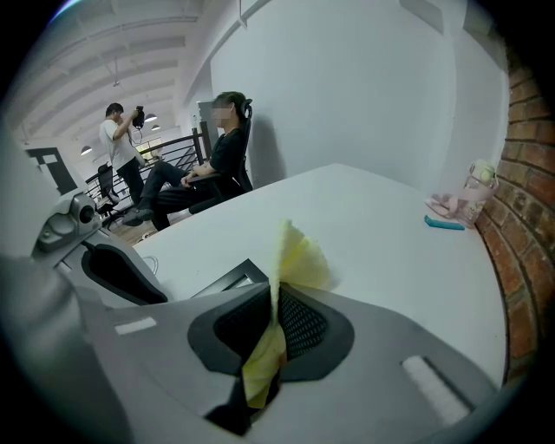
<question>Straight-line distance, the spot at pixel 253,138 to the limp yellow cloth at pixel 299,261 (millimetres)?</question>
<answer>1388 mm.</answer>
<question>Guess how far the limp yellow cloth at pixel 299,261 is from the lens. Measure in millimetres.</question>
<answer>107 mm.</answer>
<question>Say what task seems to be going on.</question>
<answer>Picking up or moving a cloth</answer>
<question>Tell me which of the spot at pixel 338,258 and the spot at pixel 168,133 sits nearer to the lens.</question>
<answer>The spot at pixel 338,258.</answer>
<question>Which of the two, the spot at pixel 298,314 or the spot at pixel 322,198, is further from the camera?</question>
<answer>The spot at pixel 322,198.</answer>
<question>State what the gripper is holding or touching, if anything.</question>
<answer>The gripper is holding a yellow cloth between its jaws.</answer>
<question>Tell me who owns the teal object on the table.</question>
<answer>Can't tell from the photo</answer>
